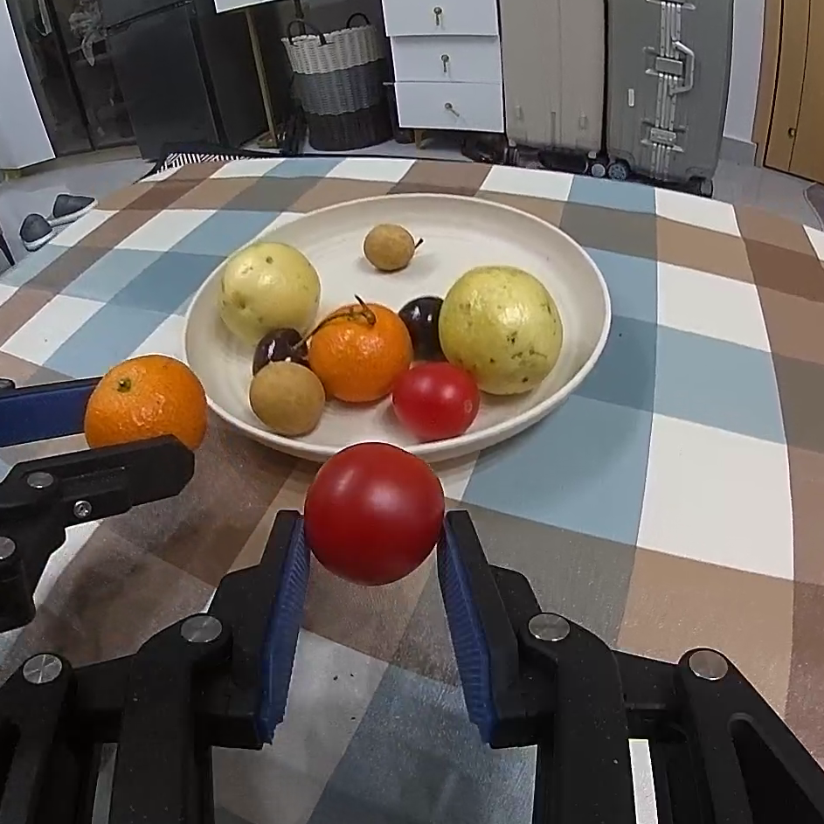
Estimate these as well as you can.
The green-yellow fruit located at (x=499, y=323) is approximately 2 inches in width.
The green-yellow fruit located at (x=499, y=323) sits 8 inches from the camera.
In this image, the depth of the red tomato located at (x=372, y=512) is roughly 5 inches.
